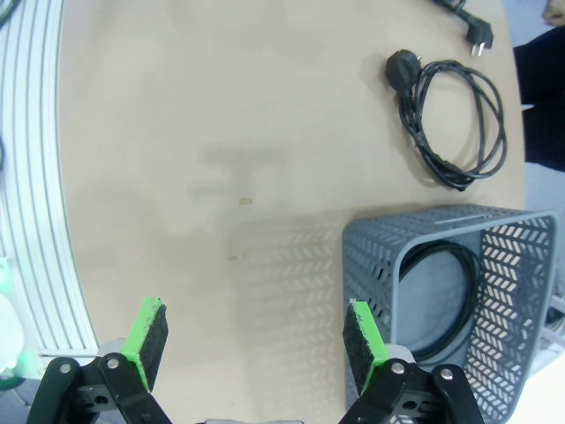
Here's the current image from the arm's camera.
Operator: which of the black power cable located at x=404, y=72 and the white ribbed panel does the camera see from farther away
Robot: The white ribbed panel.
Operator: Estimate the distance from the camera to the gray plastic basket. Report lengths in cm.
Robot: 31 cm.
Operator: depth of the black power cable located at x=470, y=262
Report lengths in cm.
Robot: 36 cm.
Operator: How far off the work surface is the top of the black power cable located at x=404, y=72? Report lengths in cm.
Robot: 3 cm.
